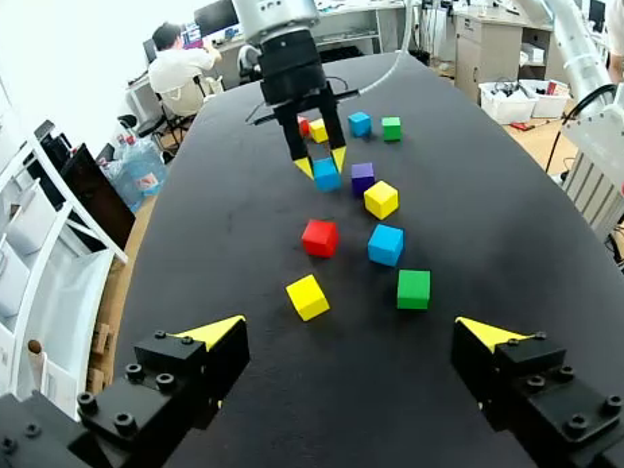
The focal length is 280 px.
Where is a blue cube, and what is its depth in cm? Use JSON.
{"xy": [387, 239], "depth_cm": 30.0}
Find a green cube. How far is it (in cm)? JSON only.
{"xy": [414, 282], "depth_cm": 26.1}
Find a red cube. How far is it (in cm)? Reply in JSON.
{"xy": [322, 232], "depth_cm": 31.9}
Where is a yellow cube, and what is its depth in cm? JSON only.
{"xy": [310, 302], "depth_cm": 26.2}
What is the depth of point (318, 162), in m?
0.384
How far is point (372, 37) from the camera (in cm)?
238.7
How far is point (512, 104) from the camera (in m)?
1.680
